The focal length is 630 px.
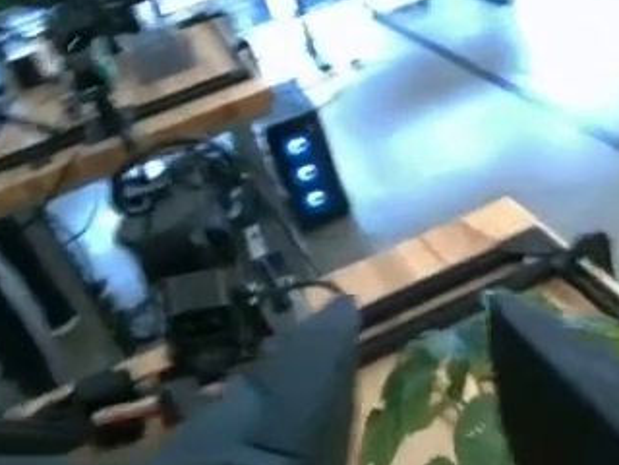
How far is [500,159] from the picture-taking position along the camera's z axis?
2516mm

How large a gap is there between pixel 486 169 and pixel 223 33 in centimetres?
114.6

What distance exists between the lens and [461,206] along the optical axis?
7.653 ft

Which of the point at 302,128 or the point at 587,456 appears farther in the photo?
the point at 302,128

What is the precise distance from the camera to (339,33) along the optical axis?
4283 mm

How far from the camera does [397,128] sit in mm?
3051

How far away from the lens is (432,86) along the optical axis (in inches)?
132.04

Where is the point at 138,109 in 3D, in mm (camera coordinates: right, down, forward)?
(-426, -310, 1635)

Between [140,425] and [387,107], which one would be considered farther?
[387,107]

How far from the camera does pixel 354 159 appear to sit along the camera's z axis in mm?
2913

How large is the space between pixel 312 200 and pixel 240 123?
858 mm

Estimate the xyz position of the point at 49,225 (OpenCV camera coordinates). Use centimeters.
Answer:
(-61.9, -1.7, 158.3)

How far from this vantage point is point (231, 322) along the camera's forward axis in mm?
463

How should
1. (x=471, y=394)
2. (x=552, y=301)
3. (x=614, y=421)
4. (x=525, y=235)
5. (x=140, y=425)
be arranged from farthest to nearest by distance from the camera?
(x=525, y=235) > (x=552, y=301) > (x=140, y=425) > (x=471, y=394) > (x=614, y=421)

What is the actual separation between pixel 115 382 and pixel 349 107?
10.171 ft

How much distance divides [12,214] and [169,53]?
714 mm

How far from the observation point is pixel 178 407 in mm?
445

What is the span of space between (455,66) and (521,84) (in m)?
0.512

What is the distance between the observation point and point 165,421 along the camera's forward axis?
0.455 metres

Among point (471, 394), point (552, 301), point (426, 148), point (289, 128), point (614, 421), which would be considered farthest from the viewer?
point (426, 148)

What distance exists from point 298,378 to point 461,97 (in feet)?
10.580

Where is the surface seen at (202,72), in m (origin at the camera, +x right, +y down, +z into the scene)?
(-0.290, -0.439, 1.765)

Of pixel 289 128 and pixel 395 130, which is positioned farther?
pixel 395 130
